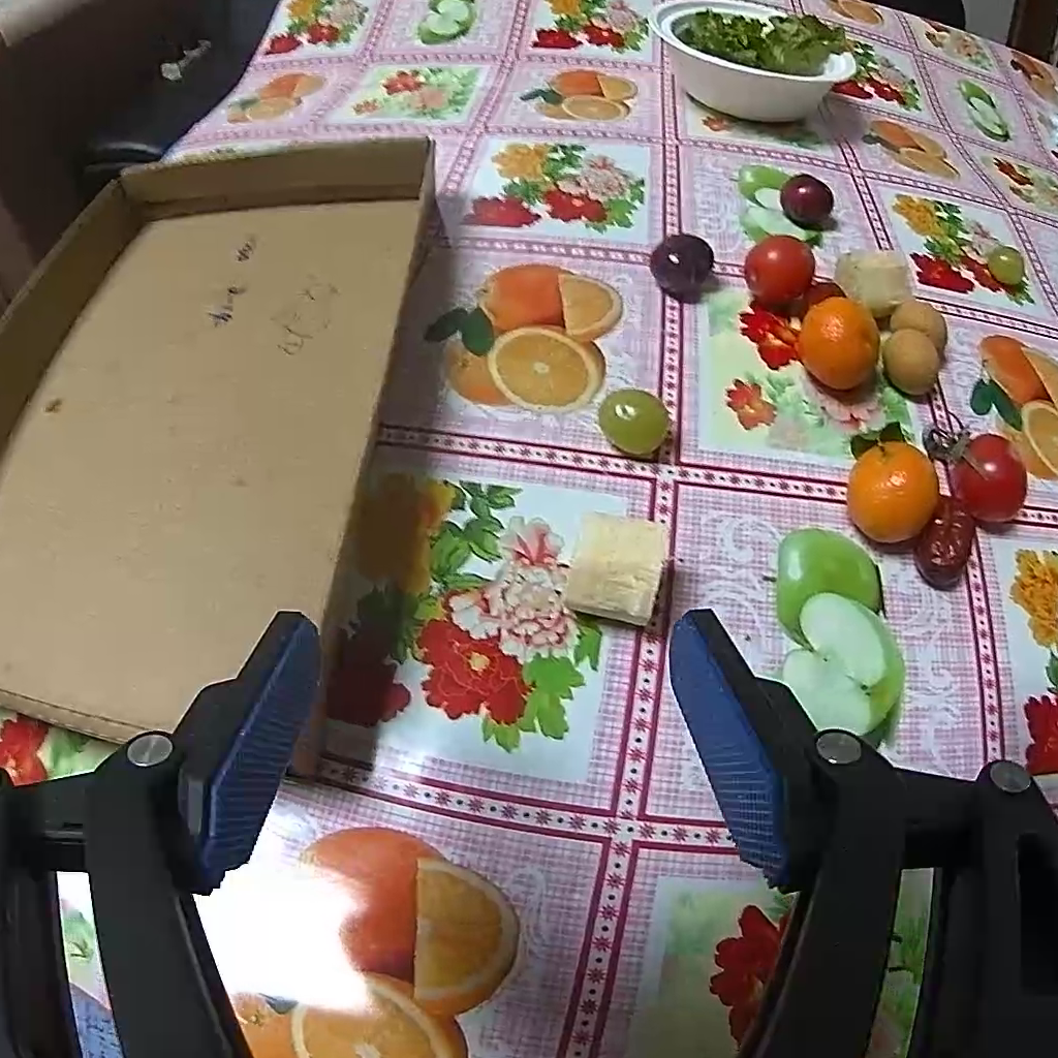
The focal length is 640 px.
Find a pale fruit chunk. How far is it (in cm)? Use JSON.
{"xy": [614, 581], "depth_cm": 16.8}
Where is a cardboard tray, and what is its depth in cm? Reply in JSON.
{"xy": [143, 469], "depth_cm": 22.8}
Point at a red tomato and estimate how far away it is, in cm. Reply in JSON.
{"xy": [780, 263], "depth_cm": 24.5}
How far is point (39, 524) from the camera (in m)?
0.215
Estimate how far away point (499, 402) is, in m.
0.241
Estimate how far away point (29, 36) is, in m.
0.812
